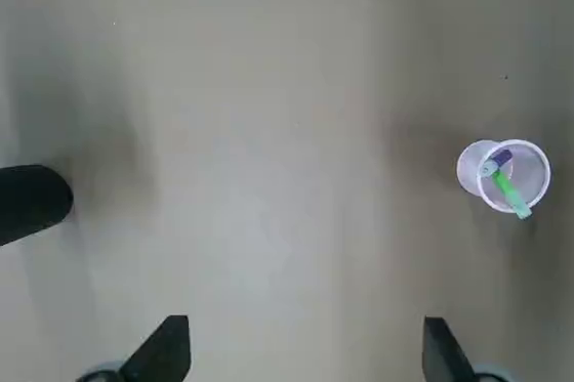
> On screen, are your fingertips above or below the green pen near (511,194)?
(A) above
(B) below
(B)
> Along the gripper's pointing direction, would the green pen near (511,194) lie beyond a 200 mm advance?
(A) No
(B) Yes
(B)
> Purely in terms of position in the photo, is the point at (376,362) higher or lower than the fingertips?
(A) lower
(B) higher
(A)
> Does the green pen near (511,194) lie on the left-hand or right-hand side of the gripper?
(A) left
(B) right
(B)
